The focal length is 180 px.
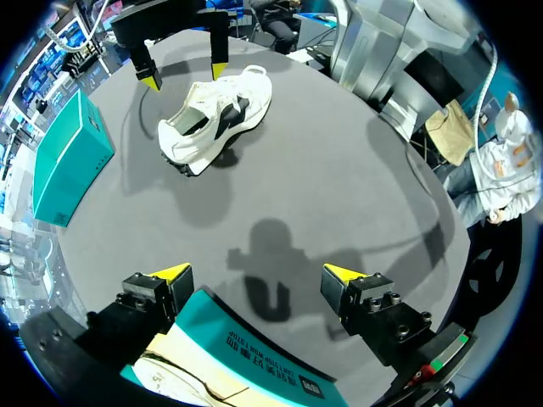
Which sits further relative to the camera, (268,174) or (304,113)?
(304,113)

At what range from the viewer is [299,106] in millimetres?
385

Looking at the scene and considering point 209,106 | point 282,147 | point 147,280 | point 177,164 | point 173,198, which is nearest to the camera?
point 147,280

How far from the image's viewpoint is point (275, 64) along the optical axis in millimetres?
436

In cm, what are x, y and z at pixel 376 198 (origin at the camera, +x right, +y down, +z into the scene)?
(23.4, -0.9, 33.1)

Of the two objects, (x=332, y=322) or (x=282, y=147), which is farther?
(x=282, y=147)

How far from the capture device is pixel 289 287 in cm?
28.3

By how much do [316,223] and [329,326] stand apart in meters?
0.20

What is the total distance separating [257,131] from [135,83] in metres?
0.56

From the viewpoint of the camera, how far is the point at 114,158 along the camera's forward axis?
335mm

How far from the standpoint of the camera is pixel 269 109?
378mm

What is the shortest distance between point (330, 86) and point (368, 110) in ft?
0.42

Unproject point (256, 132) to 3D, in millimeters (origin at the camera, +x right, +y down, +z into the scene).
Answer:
(-20, -149, 359)

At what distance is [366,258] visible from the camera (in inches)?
11.77

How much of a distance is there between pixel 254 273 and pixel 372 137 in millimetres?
413

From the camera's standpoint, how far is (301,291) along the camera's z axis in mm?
282

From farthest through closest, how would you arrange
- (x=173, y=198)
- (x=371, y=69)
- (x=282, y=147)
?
1. (x=371, y=69)
2. (x=282, y=147)
3. (x=173, y=198)

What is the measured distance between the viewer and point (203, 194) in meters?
0.32

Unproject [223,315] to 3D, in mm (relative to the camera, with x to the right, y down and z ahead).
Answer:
(-70, 182, 247)

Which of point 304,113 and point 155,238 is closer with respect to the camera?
point 155,238

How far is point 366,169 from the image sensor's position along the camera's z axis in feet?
1.14

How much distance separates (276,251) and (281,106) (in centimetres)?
32.4

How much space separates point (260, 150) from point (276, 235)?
0.552ft
